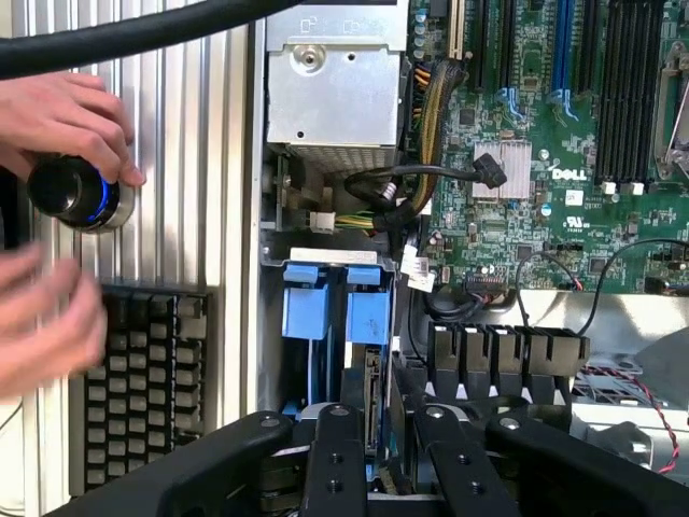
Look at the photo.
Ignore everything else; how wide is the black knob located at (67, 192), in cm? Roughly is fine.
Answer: 5 cm.
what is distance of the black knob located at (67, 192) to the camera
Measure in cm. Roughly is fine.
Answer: 34 cm.
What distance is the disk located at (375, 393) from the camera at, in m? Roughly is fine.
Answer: 0.22 m.
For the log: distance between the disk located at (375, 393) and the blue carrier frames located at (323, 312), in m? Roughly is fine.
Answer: 0.05 m.
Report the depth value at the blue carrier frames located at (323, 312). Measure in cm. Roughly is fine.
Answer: 22 cm.
